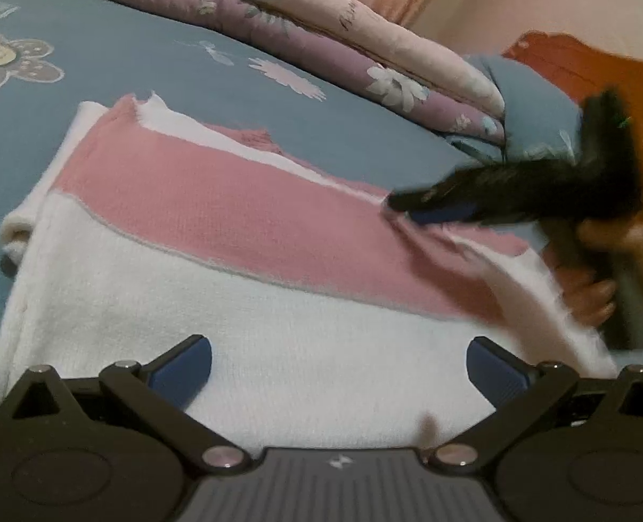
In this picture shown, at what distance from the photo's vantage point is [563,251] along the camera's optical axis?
243mm

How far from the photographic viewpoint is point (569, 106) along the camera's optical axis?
943 mm

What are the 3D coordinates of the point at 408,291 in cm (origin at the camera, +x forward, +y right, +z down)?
(25.4, 5.6, 2.0)

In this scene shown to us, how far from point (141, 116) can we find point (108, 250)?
0.140 meters

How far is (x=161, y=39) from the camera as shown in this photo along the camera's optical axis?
50.8 centimetres

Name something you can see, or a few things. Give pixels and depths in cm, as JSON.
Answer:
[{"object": "blue flower-printed bedsheet", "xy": [76, 96], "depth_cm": 26.7}, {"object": "pink-and-white knitted sweater", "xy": [217, 228], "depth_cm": 20.1}]

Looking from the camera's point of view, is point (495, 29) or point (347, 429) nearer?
point (347, 429)

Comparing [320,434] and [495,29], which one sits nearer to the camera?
[320,434]

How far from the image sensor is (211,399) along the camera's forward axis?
0.139m

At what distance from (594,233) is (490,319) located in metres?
0.102

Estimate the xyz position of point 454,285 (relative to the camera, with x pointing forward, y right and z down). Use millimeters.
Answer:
(290, 101, 19)

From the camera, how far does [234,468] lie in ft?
0.197

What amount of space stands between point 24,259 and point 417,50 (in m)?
0.949

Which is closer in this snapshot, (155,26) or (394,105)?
(155,26)

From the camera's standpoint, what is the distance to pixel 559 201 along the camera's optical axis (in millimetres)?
226

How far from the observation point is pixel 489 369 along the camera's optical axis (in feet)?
0.385

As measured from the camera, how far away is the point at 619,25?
1.033 metres

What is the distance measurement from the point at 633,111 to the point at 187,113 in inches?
50.68
